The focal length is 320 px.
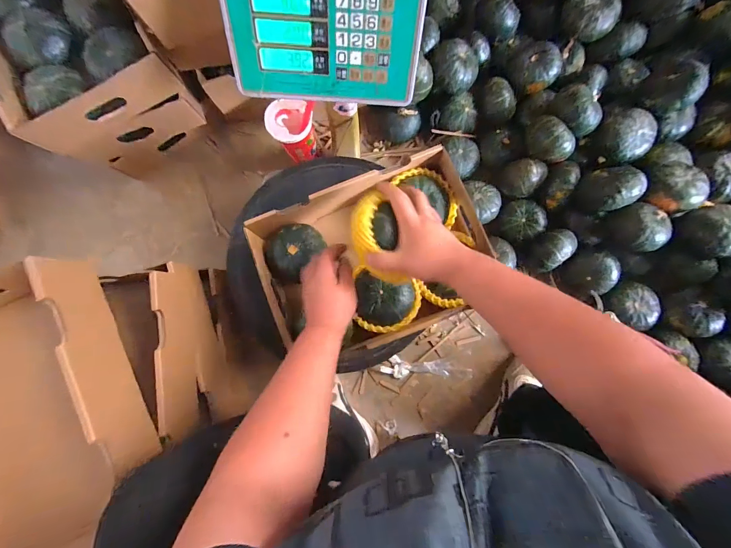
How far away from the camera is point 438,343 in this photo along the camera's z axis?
2.243ft

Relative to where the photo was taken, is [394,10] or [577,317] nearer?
[577,317]

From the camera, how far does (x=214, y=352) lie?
0.595 m

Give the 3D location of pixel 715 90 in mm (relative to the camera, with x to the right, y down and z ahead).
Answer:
(692, -363, 635)

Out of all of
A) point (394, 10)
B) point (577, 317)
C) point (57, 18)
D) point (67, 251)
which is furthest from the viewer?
point (67, 251)

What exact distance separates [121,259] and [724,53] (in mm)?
1389

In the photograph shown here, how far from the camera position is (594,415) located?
0.262 m

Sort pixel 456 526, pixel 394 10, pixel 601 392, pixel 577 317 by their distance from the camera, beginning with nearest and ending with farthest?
pixel 456 526
pixel 601 392
pixel 577 317
pixel 394 10

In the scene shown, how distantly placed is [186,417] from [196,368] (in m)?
0.077

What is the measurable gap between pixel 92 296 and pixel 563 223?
2.591 ft

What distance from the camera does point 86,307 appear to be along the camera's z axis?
0.417m

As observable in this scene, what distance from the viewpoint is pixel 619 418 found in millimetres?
243

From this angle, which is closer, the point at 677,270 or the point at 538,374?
the point at 538,374

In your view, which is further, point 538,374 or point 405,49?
point 405,49

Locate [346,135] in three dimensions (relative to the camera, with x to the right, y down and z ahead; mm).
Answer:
(-37, -286, 661)

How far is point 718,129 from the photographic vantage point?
0.650 meters

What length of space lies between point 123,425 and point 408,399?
0.486 meters

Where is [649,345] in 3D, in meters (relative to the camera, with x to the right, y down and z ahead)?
(0.227, 0.057, 0.257)

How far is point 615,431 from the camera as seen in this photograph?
0.246 metres

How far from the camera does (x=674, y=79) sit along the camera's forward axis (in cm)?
59.5

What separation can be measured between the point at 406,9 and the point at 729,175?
71.8cm

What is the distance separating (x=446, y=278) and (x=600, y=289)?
17.88 inches

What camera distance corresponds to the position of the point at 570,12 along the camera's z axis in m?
0.621
